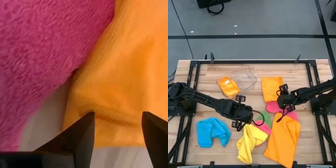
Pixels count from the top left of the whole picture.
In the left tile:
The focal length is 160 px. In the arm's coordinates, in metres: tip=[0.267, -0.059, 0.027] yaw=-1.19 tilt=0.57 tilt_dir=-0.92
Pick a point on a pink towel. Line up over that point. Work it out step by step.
Pink towel: at (7, 64)
Spot straight below the gripper: (105, 108)
Gap right in the image ≈ -0.062 m
Gap up in the image ≈ 0.037 m
Image right, in the arm's axes = (cos(yaw), sin(yaw)) = (cos(-1.19), sin(-1.19)) = (0.372, -0.928)
Image up, in the arm's axes = (-sin(yaw), cos(yaw)) = (0.928, 0.372)
Move = gap right × image right + gap up × image up = -0.062 × (0.372, -0.928) + 0.037 × (0.928, 0.372) = (0.011, 0.071) m
New position = tip + move = (0.267, -0.059) + (0.011, 0.071) = (0.278, 0.012) m
Distance to move = √(0.011² + 0.071²) = 0.072 m
Already lined up (within 0.02 m)? 0.072 ≥ 0.02, so no
